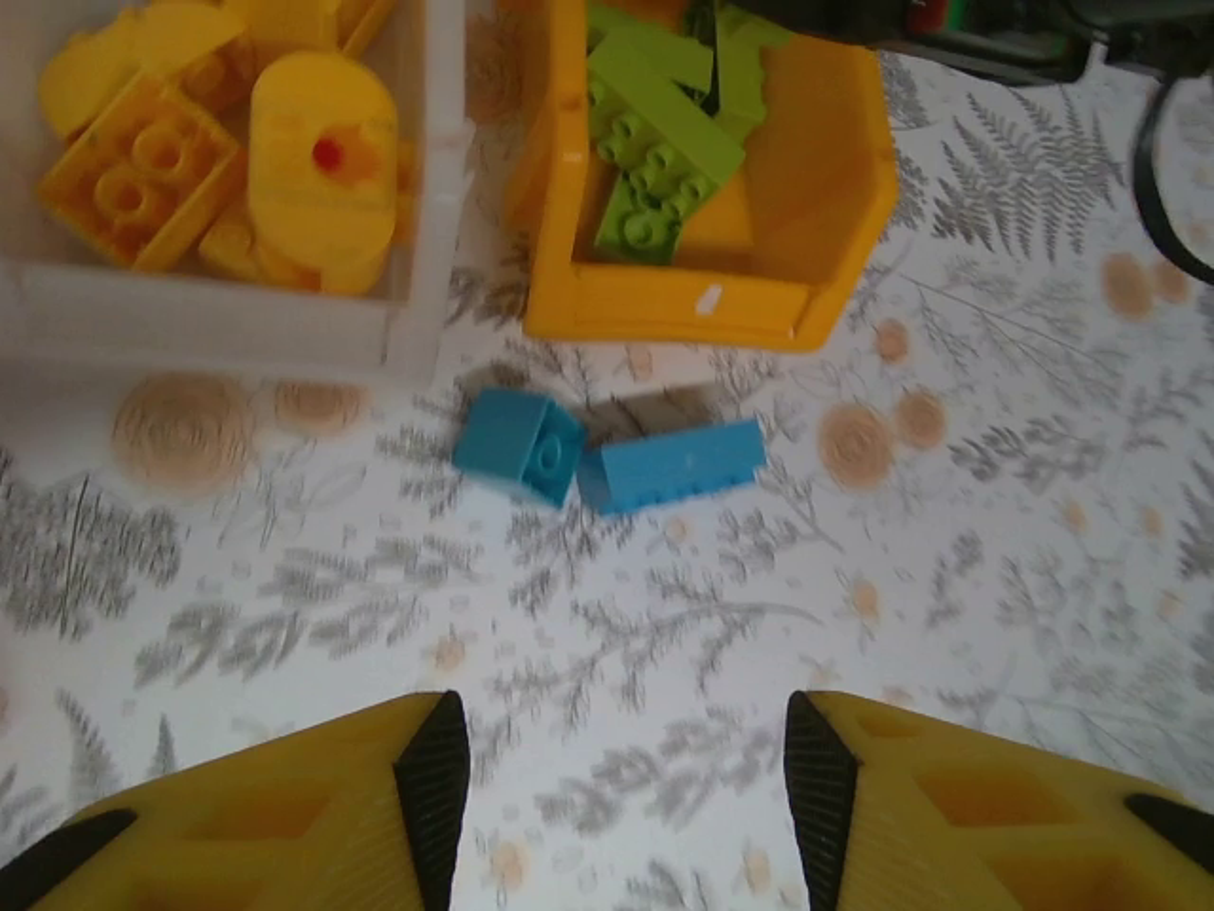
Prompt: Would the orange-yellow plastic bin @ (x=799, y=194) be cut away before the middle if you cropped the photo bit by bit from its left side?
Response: no

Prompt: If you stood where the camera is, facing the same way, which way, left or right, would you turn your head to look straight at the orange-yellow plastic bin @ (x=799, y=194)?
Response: right

